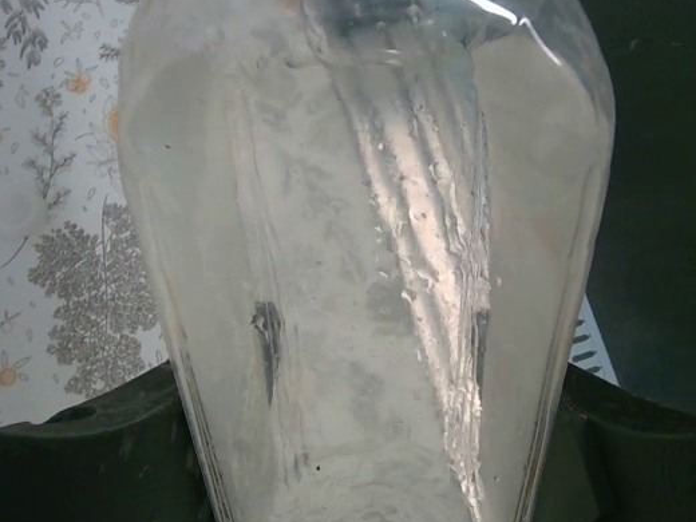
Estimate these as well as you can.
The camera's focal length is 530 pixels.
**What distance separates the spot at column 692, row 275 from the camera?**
38.6 cm or so.

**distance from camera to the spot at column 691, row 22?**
The depth is 43.8 cm.

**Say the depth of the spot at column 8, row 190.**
That's 36.0 cm.

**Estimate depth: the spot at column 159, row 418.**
7.5 cm.

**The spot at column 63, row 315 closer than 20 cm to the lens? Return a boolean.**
False

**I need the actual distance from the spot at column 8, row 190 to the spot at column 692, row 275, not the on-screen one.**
~49.6 cm

